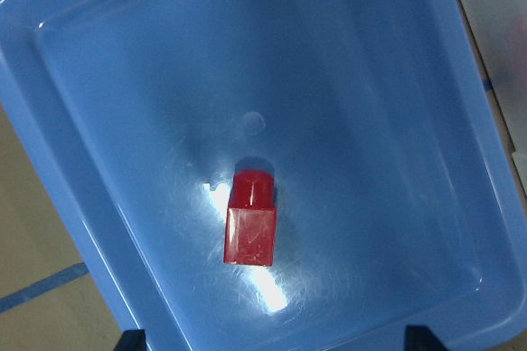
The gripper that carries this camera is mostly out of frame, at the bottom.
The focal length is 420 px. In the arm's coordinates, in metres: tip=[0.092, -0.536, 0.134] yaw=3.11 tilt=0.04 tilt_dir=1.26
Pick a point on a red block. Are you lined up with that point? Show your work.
Red block: at (250, 222)
Spot straight below the gripper: (263, 255)
Offset right in the picture: about -0.007 m
Offset up in the picture: about 0.020 m
Picture right, in the arm's axes = (cos(yaw), sin(yaw)) = (cos(3.11), sin(3.11)) = (-1.000, 0.032)
Picture up, in the arm's axes = (-sin(yaw), cos(yaw)) = (-0.032, -1.000)
Move = offset right * picture right + offset up * picture up = -0.007 * (-1.000, 0.032) + 0.020 * (-0.032, -1.000) = (0.006, -0.020) m
New position = tip + move = (0.092, -0.536) + (0.006, -0.020) = (0.098, -0.556) m
Distance to move = sqrt(0.006^2 + (-0.020)^2) = 0.021 m
Lined up (within 0.02 m)? 0.021 >= 0.02, so no
